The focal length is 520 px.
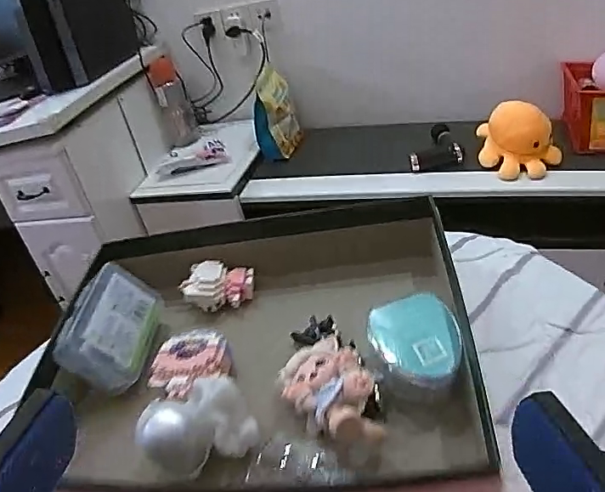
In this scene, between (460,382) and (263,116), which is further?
(263,116)

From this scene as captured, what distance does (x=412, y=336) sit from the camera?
0.306 metres

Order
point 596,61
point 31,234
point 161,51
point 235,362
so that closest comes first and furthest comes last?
point 235,362 < point 596,61 < point 31,234 < point 161,51

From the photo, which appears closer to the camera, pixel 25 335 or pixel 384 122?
pixel 384 122

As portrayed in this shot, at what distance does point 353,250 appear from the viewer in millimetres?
419

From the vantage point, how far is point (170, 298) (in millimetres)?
441

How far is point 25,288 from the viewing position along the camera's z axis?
1.861 metres

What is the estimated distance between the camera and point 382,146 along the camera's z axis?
51.23 inches

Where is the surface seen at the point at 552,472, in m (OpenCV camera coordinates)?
(0.049, 0.044, 0.088)

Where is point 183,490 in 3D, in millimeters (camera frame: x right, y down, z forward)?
(-57, 118, 228)

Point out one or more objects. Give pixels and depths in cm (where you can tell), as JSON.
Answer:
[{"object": "striped white cloth", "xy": [598, 347], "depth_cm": 30.6}, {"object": "doll", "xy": [330, 385], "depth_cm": 28.1}, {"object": "clear plastic case", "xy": [114, 317]}, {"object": "teal case", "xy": [415, 347], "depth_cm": 30.0}, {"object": "low cabinet", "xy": [598, 177], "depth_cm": 101.2}]

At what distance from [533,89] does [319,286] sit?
1.127 m

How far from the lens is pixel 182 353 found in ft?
1.154

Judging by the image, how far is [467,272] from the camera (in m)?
0.398

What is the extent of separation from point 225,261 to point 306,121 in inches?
44.07

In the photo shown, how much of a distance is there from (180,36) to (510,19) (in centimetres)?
91.6

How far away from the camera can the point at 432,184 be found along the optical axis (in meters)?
1.108

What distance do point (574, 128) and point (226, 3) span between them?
973 mm
